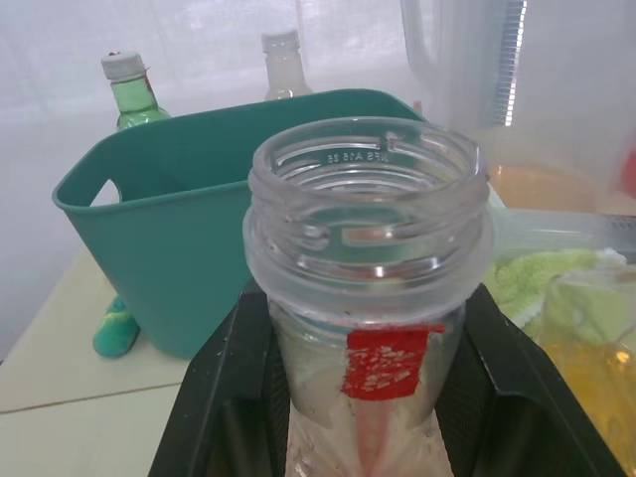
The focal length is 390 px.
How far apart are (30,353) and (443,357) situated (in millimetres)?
421

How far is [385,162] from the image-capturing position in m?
0.079

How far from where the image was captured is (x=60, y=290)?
1.442 ft

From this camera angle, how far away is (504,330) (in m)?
0.064

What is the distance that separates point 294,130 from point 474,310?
0.047 metres

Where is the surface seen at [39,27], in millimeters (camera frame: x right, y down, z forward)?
(-379, -288, 536)

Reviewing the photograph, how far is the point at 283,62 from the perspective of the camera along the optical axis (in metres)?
0.427

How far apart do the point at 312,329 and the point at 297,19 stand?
0.586 metres

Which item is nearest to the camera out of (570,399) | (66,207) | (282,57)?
(570,399)

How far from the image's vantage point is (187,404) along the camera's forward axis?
5.7 cm

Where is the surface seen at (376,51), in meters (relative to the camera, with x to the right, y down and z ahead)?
(0.087, -0.270, 0.568)

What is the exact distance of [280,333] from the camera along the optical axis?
65 mm

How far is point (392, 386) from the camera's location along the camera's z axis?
0.061 metres

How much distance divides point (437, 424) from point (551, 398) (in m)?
0.024

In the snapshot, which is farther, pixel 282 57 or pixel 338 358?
pixel 282 57

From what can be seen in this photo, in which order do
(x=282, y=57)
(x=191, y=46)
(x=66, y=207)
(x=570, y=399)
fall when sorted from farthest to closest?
(x=191, y=46) > (x=282, y=57) > (x=66, y=207) > (x=570, y=399)

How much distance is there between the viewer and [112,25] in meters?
0.541

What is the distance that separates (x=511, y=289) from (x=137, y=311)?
27.3 centimetres

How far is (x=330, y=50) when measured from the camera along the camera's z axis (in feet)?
1.865

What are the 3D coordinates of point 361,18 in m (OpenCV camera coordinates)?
(0.063, -0.307, 0.548)

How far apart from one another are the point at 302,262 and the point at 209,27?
0.592m

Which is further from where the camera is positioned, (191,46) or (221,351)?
(191,46)

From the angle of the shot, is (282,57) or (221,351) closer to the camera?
(221,351)
